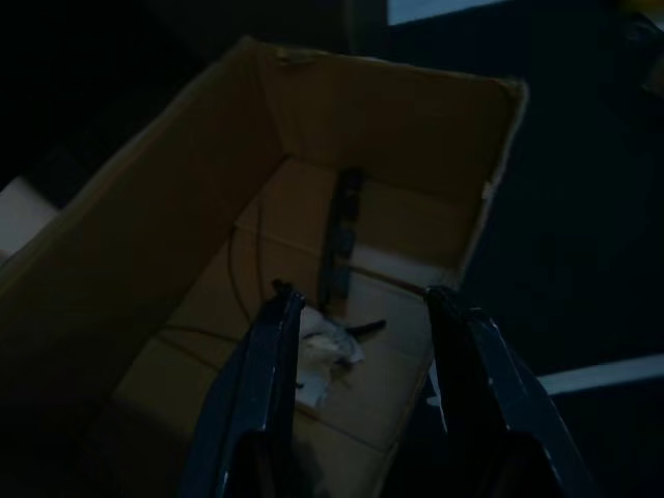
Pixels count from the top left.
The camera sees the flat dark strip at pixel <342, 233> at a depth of 366 millimeters.
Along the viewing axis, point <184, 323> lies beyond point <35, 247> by 116 millimeters.
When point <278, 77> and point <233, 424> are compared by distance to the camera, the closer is point <233, 424>.
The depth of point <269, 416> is 65 millimeters.
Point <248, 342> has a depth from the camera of 78 millimeters.
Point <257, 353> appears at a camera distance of 76 millimeters.
